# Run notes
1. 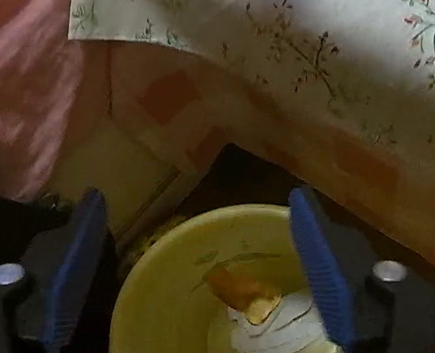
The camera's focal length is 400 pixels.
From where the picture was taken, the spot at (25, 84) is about 27.2 cm away.
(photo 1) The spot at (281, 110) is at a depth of 32.3 cm.
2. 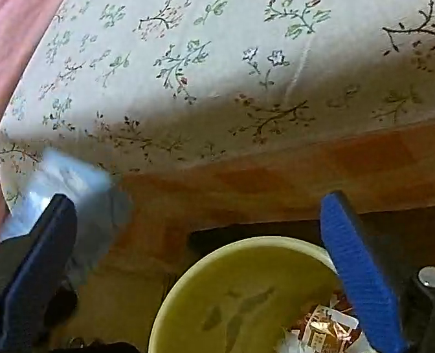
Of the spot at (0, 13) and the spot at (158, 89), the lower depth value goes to the spot at (158, 89).
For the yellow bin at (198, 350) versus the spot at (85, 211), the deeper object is the yellow bin at (198, 350).
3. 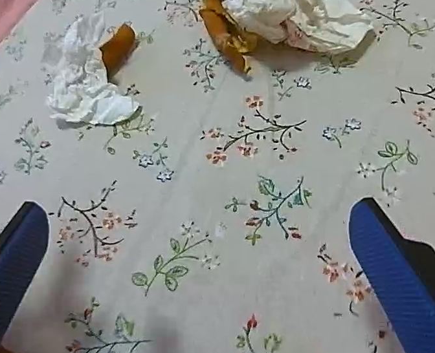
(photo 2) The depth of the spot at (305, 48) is 19.7 cm.
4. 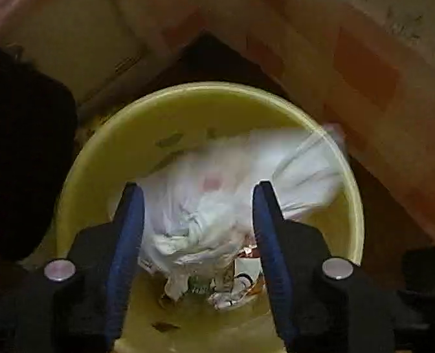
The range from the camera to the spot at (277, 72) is 33.7 cm.
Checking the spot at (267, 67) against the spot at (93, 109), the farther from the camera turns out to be the spot at (93, 109).
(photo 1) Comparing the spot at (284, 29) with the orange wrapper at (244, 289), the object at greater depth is the orange wrapper at (244, 289).
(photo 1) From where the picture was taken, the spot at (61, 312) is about 7.6 cm away.
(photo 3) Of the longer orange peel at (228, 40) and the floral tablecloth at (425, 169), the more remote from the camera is the longer orange peel.
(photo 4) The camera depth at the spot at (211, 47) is 44.4 cm.
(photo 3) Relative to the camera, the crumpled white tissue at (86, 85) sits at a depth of 26.3 cm.
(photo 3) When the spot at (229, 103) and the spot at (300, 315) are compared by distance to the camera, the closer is the spot at (300, 315).
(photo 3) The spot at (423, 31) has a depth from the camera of 24.2 cm.
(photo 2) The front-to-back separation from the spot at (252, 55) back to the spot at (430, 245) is 28.1 cm.
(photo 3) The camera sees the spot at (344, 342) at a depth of 15.5 cm.
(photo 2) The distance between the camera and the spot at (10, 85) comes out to 39.9 cm.
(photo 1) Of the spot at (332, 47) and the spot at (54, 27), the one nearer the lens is the spot at (332, 47).
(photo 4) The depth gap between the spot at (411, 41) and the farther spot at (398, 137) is 8.7 cm.
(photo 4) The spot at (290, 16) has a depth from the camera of 25.4 cm.
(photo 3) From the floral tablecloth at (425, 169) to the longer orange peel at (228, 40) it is 14.4 cm.
